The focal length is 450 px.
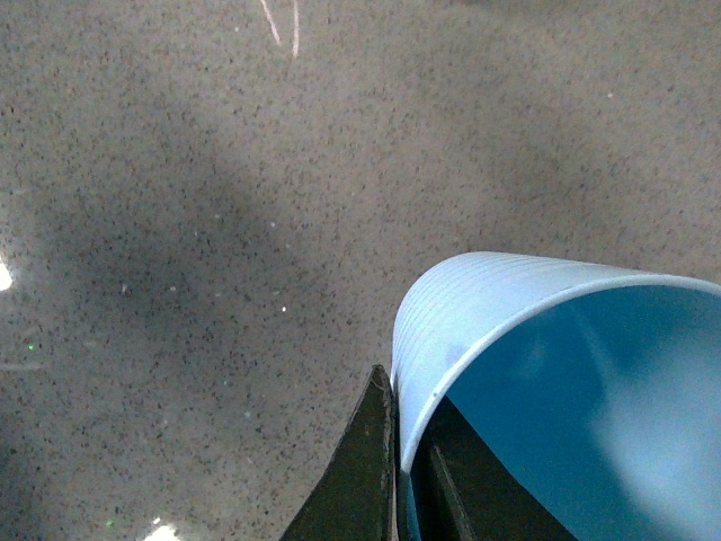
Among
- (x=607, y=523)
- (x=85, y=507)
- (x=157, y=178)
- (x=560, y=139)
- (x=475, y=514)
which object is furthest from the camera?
(x=560, y=139)

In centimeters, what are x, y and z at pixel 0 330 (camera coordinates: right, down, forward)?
(-19.7, 3.0, 24.2)

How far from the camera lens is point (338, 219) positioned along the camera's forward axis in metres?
0.27

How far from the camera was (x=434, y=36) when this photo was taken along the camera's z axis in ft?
0.99

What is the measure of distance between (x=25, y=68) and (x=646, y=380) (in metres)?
0.37

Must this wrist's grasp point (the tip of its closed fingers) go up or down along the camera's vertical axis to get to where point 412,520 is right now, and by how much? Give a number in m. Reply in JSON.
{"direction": "down", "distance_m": 0.021}

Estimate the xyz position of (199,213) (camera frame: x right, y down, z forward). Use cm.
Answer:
(-9.5, -3.7, 26.4)

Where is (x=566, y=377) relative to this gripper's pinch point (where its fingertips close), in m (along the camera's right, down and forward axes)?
(0.062, 0.012, 0.052)

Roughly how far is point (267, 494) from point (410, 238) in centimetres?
16.0

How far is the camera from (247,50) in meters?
0.29

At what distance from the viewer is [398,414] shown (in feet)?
0.28

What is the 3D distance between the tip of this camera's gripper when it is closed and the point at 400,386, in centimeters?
0.9

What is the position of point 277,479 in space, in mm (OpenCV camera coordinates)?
(-43, 106, 233)

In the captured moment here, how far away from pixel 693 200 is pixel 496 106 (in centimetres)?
13.8

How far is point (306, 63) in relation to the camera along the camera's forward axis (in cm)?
29.2

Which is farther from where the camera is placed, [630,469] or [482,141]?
[482,141]

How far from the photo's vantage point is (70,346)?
0.795 ft

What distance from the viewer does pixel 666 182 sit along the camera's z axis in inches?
11.20

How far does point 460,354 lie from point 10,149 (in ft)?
1.01

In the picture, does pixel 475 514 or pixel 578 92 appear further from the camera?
pixel 578 92

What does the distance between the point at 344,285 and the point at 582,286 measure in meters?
0.19

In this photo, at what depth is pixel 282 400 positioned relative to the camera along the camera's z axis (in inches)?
9.55

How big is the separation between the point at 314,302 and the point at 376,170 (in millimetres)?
90

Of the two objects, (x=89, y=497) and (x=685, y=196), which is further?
(x=685, y=196)

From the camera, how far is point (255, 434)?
9.35 inches

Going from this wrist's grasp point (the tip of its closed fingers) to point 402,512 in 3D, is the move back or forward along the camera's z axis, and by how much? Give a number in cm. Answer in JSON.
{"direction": "back", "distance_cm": 2.2}

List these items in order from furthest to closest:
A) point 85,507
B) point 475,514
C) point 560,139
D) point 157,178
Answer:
point 560,139 → point 157,178 → point 85,507 → point 475,514
